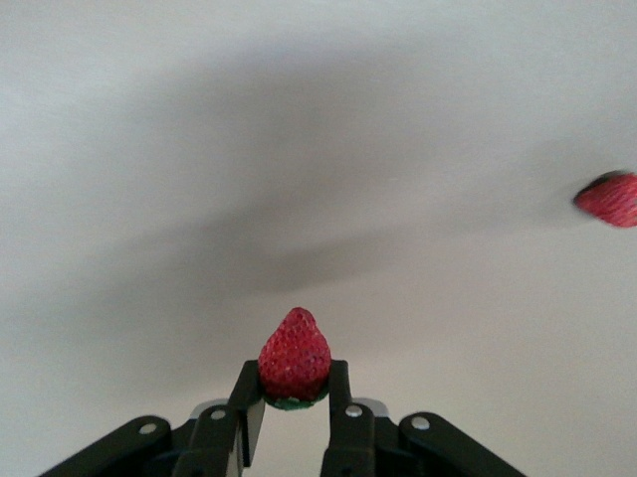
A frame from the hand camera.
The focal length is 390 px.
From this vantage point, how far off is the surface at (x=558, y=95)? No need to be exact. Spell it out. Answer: two hundred six millimetres
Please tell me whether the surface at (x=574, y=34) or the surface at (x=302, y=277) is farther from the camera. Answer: the surface at (x=302, y=277)
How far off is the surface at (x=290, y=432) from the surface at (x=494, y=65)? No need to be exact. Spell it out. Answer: three hundred forty-six millimetres
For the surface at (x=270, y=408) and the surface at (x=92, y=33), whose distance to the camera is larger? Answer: the surface at (x=270, y=408)
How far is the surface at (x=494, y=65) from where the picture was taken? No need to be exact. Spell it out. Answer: two hundred millimetres
